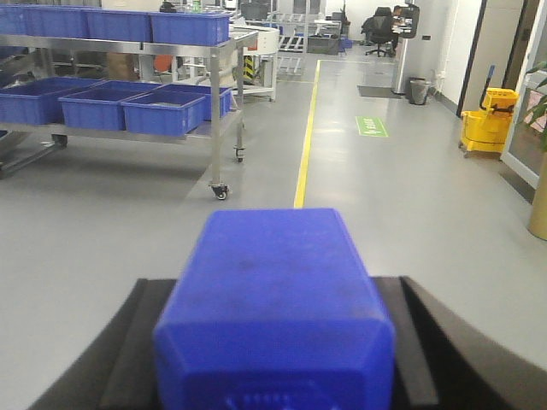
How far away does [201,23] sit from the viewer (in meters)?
2.164

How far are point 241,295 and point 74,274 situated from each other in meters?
1.890

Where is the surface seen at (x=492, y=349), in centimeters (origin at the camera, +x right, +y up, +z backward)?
(4.0, -2.9, -7.8)

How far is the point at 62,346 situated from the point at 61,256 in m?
0.588

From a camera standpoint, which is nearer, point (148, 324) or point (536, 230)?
point (148, 324)

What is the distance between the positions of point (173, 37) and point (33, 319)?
1.464 m

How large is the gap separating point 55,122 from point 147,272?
1.219 m

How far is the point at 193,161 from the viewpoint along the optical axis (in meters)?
3.033

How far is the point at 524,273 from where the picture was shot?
1.885 m

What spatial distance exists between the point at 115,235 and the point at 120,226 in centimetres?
8.7

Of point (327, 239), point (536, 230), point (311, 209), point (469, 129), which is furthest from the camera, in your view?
point (469, 129)

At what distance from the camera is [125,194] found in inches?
98.14

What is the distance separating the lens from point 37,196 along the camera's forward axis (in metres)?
2.450

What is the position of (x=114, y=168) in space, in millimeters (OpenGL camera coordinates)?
(-1067, 146, -2868)

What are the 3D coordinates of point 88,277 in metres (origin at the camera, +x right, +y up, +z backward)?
(-0.753, -0.357, -1.746)

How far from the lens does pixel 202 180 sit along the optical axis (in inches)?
106.74

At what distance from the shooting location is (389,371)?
75 mm

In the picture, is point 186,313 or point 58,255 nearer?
point 186,313

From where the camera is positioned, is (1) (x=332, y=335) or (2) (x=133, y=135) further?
(2) (x=133, y=135)

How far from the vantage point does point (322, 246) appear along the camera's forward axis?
0.104 m

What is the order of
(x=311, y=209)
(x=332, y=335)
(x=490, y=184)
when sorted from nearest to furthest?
(x=332, y=335) → (x=311, y=209) → (x=490, y=184)

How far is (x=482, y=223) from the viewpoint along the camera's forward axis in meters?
2.306

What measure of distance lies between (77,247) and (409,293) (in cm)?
208.8
